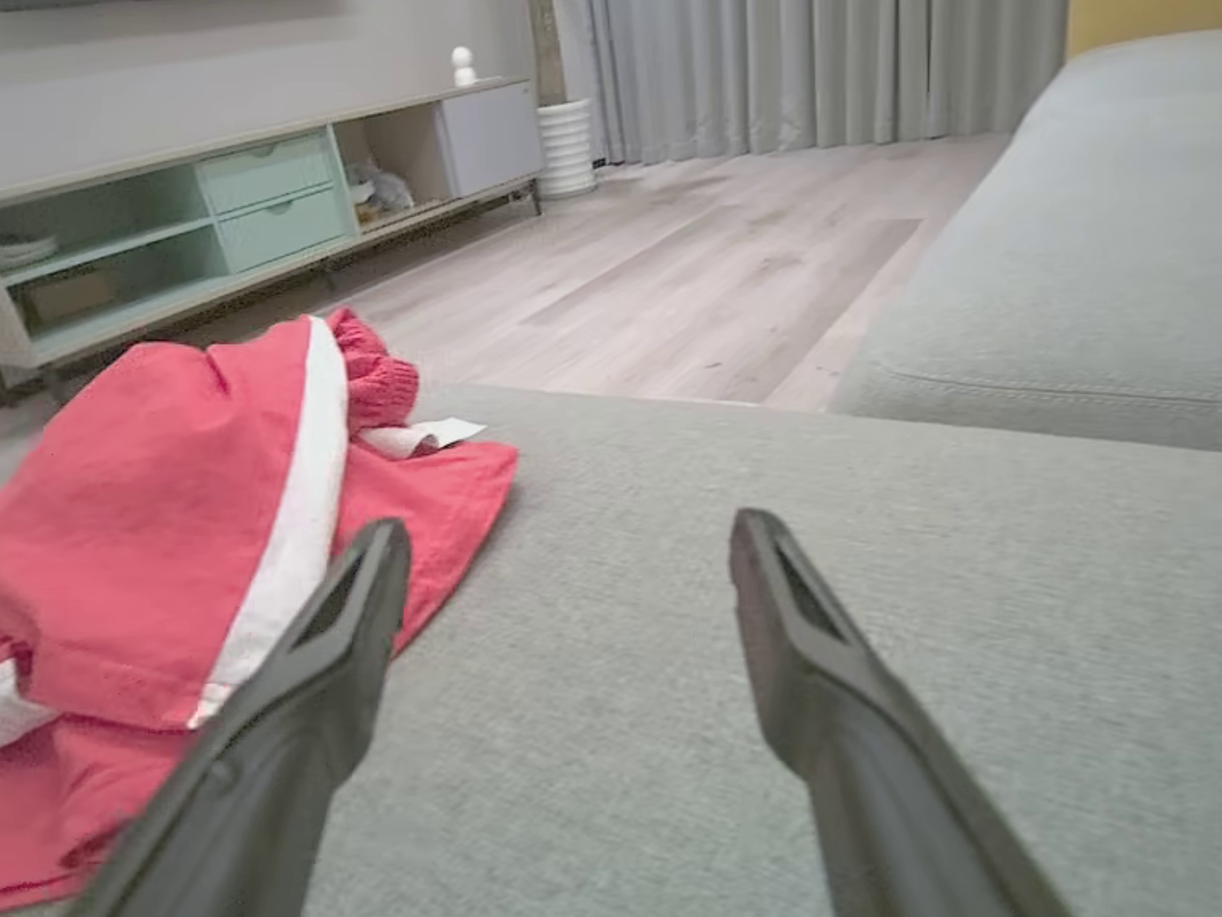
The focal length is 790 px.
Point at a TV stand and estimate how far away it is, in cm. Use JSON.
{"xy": [190, 226], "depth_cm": 197.5}
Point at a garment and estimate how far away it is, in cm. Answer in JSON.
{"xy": [140, 560], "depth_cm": 27.5}
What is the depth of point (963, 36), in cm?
295.2
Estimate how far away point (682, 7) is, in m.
3.421
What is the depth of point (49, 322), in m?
1.904
